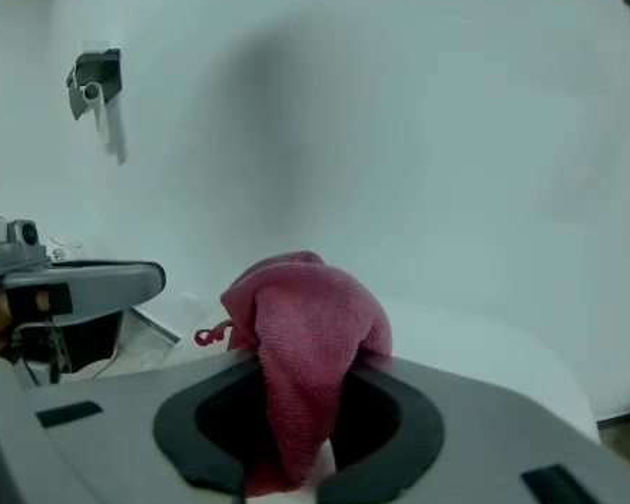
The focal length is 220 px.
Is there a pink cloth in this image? Yes.
